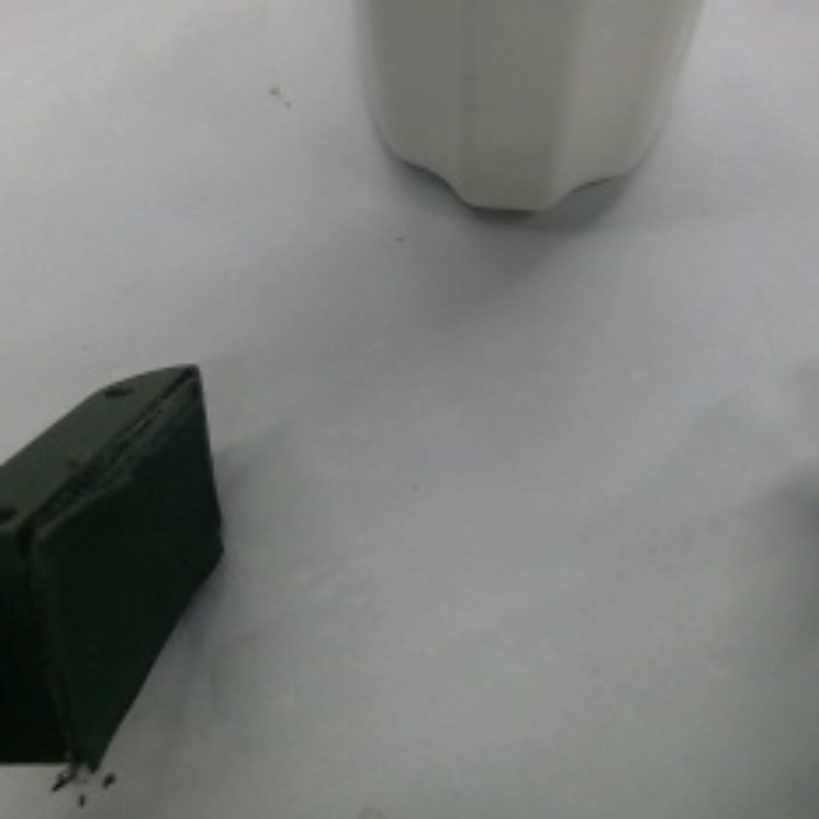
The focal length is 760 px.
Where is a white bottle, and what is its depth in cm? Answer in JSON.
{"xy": [519, 85], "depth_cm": 9.9}
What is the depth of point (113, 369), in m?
0.11
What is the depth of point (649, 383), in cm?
11.2
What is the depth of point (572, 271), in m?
0.12
